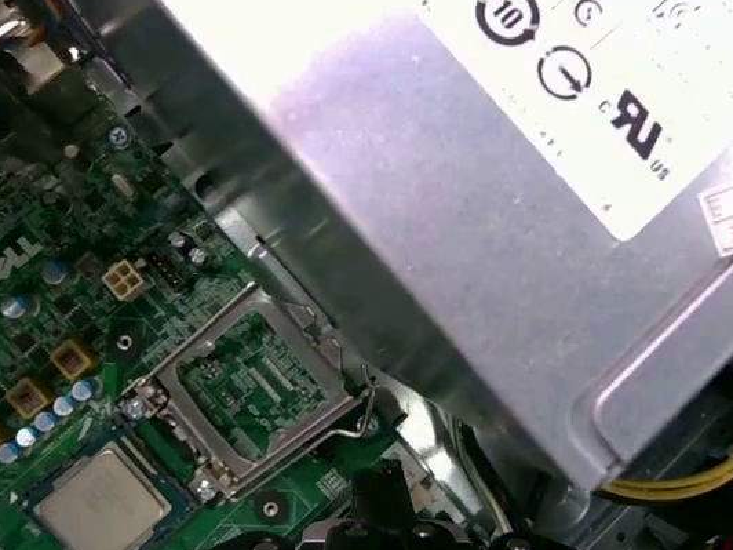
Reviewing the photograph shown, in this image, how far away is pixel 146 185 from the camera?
187 millimetres

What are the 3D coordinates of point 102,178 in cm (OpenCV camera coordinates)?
(-9.2, -3.4, 18.6)

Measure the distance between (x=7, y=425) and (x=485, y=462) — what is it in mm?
162

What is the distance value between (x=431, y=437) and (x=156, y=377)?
0.10 metres

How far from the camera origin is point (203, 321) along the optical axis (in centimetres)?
18.6

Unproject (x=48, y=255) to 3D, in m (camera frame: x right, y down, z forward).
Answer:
(-0.109, -0.007, 0.181)

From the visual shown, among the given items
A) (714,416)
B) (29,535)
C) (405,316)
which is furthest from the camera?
(714,416)

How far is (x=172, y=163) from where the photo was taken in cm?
19.3

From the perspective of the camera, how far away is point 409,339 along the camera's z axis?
0.247ft

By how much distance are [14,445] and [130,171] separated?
9.7 cm

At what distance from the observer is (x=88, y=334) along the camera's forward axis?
18.1 cm

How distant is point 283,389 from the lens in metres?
0.19

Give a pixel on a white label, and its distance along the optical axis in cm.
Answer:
(598, 139), 5.6 cm

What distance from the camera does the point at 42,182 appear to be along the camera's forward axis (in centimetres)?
18.3

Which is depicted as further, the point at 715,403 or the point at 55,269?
the point at 715,403

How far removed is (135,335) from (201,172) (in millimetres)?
62

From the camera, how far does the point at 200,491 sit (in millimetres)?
180

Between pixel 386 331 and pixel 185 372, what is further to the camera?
pixel 185 372

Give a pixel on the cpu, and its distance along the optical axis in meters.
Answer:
[101, 505], 0.172 meters
